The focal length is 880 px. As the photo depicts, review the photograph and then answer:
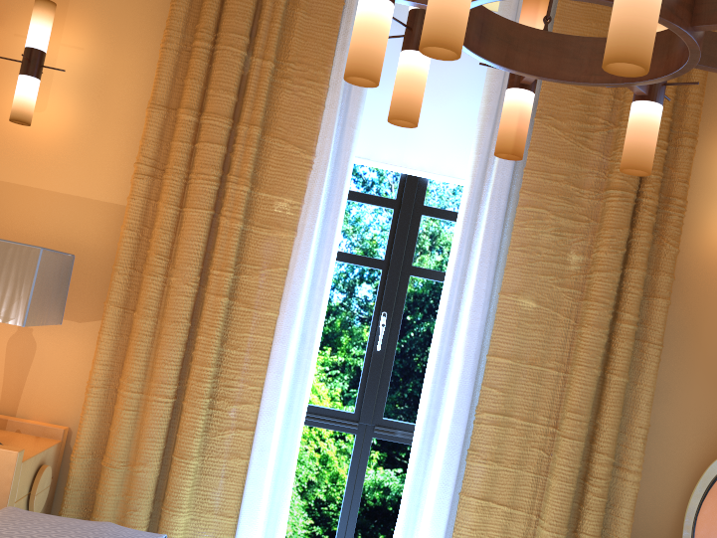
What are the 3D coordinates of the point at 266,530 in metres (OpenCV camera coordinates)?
(-0.41, 1.15, 3.86)

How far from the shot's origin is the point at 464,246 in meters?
3.94

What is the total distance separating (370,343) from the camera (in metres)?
4.23

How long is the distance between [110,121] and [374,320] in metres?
1.52

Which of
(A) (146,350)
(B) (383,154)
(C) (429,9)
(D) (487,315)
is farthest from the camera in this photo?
(B) (383,154)

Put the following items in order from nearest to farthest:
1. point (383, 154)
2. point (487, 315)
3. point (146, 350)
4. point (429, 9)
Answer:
point (429, 9) → point (146, 350) → point (487, 315) → point (383, 154)

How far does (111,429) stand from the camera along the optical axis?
370 centimetres

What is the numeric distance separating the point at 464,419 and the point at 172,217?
1.53 metres

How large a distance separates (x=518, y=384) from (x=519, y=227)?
694 mm

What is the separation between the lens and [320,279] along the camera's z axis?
153 inches

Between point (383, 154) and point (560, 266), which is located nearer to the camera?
point (560, 266)

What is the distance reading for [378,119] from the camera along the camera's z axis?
4259mm

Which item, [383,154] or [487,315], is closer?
[487,315]

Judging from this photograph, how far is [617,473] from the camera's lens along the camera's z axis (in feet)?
12.7

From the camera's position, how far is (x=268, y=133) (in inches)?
151

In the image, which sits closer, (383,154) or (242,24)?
(242,24)

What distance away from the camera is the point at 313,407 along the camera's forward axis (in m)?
4.21

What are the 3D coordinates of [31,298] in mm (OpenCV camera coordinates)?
(-1193, 109, 3226)

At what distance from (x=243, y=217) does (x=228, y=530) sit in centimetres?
135

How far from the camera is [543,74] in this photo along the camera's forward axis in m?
2.44

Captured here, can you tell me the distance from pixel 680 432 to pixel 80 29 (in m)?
3.29

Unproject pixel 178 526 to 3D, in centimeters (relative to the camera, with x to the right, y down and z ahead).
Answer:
(-75, 108, 368)

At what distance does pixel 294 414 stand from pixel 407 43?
6.37ft
